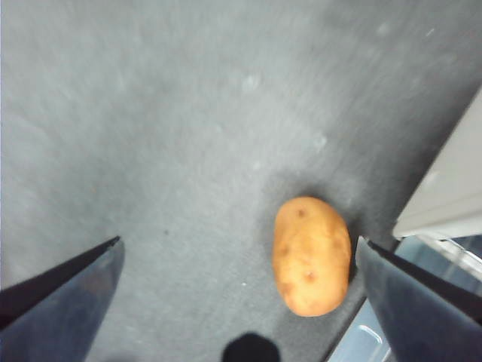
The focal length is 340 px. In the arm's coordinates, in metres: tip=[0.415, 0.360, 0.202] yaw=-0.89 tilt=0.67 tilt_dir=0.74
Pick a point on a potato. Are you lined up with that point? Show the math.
Potato: at (311, 256)
Where the gripper would land if lowered vertically: (253, 267)
Offset right in the picture ≈ 0.043 m
Offset up in the picture ≈ 0.006 m
Picture right, in the arm's axes = (cos(yaw), sin(yaw)) = (cos(-0.89), sin(-0.89)) = (0.629, -0.777)
Picture up, in the arm's axes = (-sin(yaw), cos(yaw)) = (0.777, 0.629)
Move = offset right * picture right + offset up * picture up = 0.043 * (0.629, -0.777) + 0.006 * (0.777, 0.629) = (0.032, -0.030) m
Target = tip + move = (0.415, 0.360) + (0.032, -0.030) = (0.447, 0.330) m
Distance to move = sqrt(0.032^2 + (-0.030)^2) = 0.044 m
Lined up (within 0.02 m)? 0.044 >= 0.02, so no
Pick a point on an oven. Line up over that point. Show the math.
Oven: at (443, 192)
Where the gripper would land if lowered vertically: (253, 267)
Offset right in the picture ≈ 0.122 m
Offset up in the picture ≈ 0.043 m
Picture right, in the arm's axes = (cos(yaw), sin(yaw)) = (cos(-0.89), sin(-0.89)) = (0.629, -0.777)
Picture up, in the arm's axes = (-sin(yaw), cos(yaw)) = (0.777, 0.629)
Move = offset right * picture right + offset up * picture up = 0.122 * (0.629, -0.777) + 0.043 * (0.777, 0.629) = (0.110, -0.068) m
Target = tip + move = (0.415, 0.360) + (0.110, -0.068) = (0.525, 0.292) m
Distance to move = sqrt(0.110^2 + (-0.068)^2) = 0.129 m
Lined up to begin with (within 0.02 m)? 0.129 >= 0.02, so no
